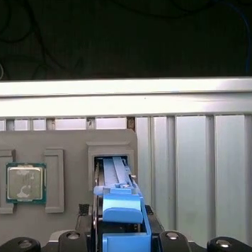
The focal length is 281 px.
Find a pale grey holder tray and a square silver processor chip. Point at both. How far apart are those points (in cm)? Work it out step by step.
Pale grey holder tray: pixel (68, 146), depth ≈ 27.0 cm
Square silver processor chip: pixel (25, 183), depth ≈ 25.7 cm
Difference across the image ≈ 5.0 cm
Depth difference = 27.0 - 25.7 = 1.3 cm
Straight-line distance = sqrt(difference across the image^2 + depth difference^2) = sqrt(5.0^2 + 1.3^2) = 5.2 cm
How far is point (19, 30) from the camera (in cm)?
110.9
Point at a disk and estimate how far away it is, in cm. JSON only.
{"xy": [122, 206], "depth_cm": 12.7}
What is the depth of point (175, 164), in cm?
28.1
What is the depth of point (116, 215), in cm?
12.5
